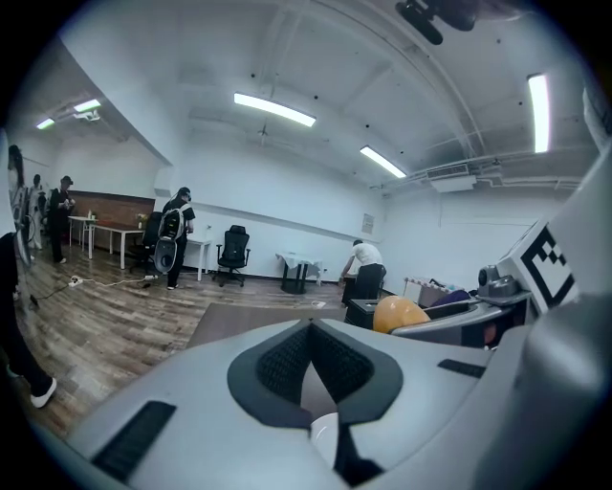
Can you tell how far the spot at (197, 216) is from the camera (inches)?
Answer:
about 106.0 in
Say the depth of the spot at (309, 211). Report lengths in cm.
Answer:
about 361.6 cm
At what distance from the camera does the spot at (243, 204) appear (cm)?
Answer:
about 302.5 cm
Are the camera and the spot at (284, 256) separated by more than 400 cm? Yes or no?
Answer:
no
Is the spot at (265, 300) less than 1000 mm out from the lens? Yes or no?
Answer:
no
